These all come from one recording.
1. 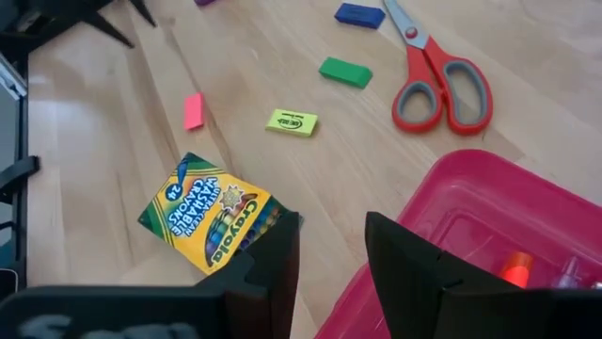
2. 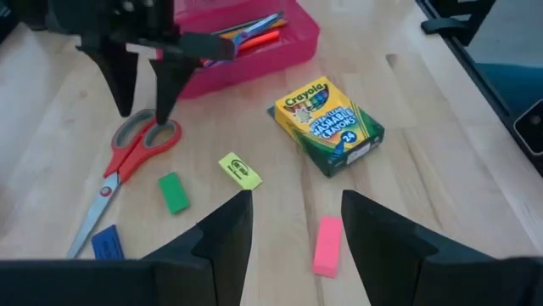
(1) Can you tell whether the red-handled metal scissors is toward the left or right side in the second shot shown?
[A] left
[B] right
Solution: A
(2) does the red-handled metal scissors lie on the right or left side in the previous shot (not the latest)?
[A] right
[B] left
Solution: A
